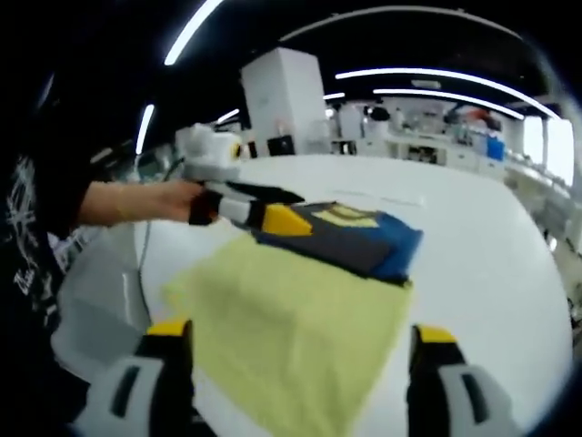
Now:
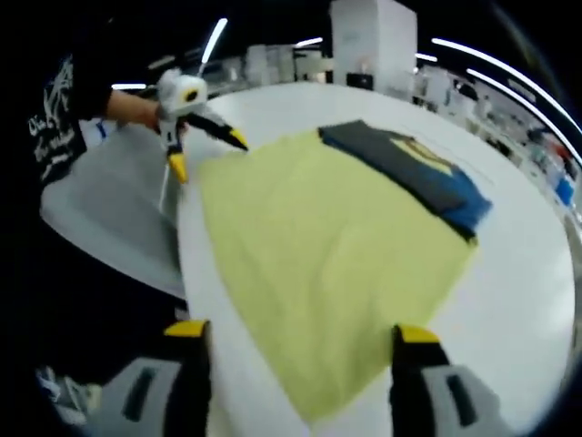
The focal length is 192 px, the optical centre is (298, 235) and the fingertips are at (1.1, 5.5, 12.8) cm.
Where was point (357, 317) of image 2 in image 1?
[323, 388]
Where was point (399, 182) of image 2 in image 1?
[327, 260]
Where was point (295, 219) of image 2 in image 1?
[251, 330]
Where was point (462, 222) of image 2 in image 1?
[393, 271]
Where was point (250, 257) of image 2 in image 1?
[230, 367]
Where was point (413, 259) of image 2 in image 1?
[353, 328]
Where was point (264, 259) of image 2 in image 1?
[242, 368]
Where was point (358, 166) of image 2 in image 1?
[290, 257]
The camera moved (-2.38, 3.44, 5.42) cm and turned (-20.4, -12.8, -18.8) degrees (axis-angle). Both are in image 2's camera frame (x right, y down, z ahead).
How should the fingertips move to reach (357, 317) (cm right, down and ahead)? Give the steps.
Match in image 1: (323, 388)
Lens distortion: too large to triangulate
Depth by eye: about 12.6 cm
Right of the camera: about 4.3 cm
Down from the camera: about 5.9 cm
From the fingertips = (right, down, depth) - fingertips = (4.3, 5.9, 12.6) - (1.1, 5.5, 12.8) = (3.2, 0.4, -0.2) cm
Would the fingertips close on that exact spot? maybe
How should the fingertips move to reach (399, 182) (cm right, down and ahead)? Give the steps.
Match in image 1: (327, 260)
Lens distortion: too large to triangulate
Depth by eye: about 23.0 cm
Right of the camera: about 13.9 cm
Down from the camera: about -7.4 cm
From the fingertips = (right, down, depth) - fingertips = (13.9, -7.4, 23.0) - (1.1, 5.5, 12.8) = (12.8, -12.9, 10.2) cm
Would the fingertips close on that exact spot? no
